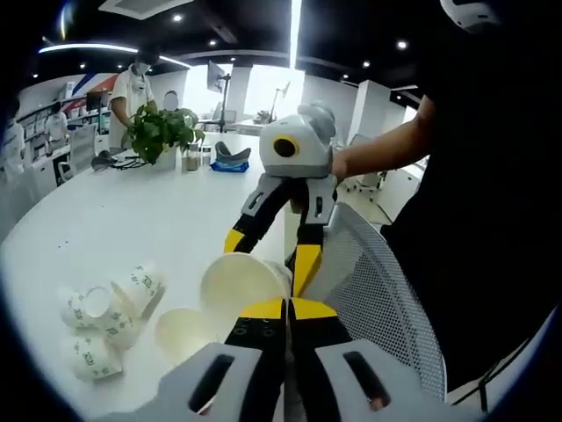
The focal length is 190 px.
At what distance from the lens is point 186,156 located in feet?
2.46

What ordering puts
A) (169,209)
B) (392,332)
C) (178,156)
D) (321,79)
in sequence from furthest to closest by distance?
(321,79) → (178,156) → (169,209) → (392,332)

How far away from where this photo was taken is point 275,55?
12.196 feet

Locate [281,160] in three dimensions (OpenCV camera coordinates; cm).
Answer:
(-0.4, -5.5, 19.8)

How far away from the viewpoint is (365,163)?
28.9cm

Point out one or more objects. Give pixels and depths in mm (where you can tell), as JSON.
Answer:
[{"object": "white table", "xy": [131, 220], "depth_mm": 389}, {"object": "potted plant", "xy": [160, 129], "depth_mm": 570}, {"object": "standing person", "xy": [131, 88]}]

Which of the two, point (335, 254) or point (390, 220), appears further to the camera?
point (390, 220)

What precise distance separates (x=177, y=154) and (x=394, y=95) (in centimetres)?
584.2

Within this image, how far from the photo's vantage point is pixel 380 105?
4.03 meters

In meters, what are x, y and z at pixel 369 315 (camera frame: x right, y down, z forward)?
(0.115, 0.141, 0.206)

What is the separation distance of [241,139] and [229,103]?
13.354 feet

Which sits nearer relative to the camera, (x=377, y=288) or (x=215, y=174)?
(x=377, y=288)

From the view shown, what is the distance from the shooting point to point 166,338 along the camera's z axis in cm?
14.0

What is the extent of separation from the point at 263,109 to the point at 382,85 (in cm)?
349.0

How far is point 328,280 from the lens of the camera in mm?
319

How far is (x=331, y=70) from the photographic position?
4318mm

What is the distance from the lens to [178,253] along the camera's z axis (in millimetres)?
347

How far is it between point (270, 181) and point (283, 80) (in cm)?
573.9
